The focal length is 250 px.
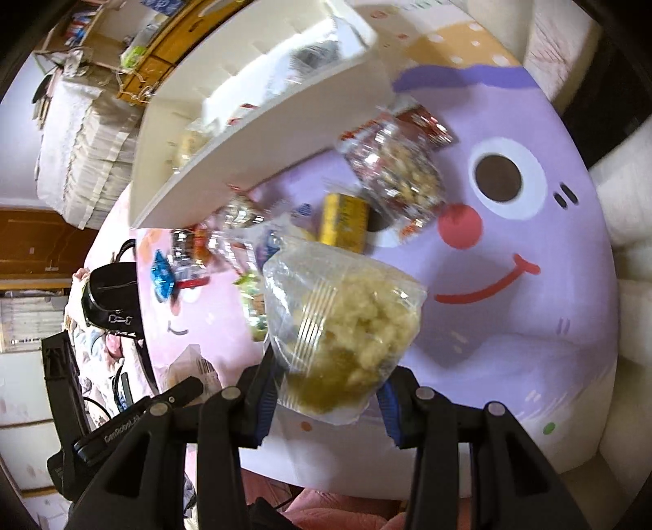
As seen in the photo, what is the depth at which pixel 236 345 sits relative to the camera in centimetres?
25.1

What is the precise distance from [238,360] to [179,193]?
0.598ft

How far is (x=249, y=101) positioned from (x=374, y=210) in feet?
0.746

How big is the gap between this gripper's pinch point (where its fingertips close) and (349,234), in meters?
0.079

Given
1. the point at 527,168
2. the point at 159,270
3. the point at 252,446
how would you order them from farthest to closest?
the point at 159,270, the point at 527,168, the point at 252,446

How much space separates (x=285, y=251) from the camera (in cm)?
9.8

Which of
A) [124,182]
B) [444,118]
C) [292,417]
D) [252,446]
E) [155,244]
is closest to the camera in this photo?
[252,446]

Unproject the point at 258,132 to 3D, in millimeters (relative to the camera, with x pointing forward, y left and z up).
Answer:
(148, 48, 104)

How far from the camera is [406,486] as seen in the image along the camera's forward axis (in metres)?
0.167

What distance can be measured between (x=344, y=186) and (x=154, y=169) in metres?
0.270

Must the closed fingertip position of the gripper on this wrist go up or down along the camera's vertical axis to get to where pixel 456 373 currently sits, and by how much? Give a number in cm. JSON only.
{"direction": "down", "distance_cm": 3.0}

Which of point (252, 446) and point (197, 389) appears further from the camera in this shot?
point (197, 389)

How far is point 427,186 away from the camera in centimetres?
13.9

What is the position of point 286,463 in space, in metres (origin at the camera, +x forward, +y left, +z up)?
(0.229, 0.047, -0.210)

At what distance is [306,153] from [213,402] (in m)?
0.198

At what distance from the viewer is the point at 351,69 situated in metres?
0.104

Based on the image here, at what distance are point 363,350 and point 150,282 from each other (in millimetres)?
422

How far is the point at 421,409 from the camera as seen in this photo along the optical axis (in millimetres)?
70

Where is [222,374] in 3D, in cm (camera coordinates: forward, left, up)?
(26.6, 12.6, -11.2)

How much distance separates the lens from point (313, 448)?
0.211 m

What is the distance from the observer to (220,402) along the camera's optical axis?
2.84 inches

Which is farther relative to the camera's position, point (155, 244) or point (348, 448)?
point (155, 244)

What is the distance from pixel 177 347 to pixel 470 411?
0.372 meters

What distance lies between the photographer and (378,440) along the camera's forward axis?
0.181 m

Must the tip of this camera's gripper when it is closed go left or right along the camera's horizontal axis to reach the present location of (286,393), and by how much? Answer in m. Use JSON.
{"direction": "left", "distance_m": 0.019}

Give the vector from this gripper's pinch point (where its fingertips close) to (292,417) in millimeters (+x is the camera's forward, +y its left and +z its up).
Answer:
(92, 36, -100)

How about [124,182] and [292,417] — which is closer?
[292,417]
